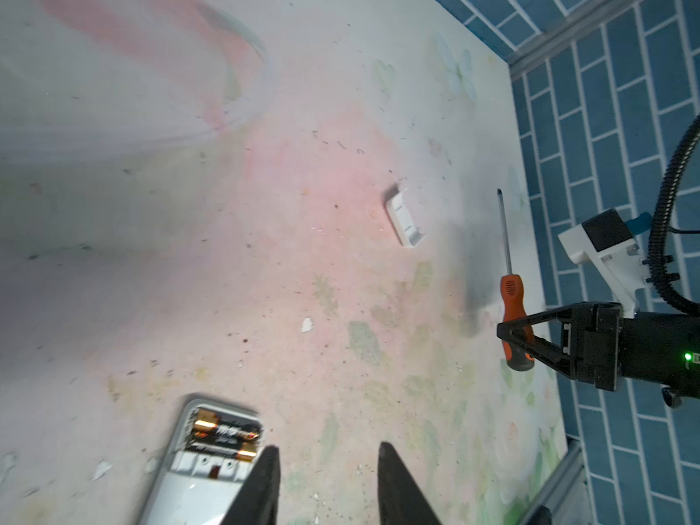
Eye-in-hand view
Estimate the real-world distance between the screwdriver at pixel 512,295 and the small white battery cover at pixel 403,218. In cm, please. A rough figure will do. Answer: 19 cm
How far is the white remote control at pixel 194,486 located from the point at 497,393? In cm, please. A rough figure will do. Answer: 41 cm
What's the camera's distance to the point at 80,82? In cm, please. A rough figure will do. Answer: 16 cm
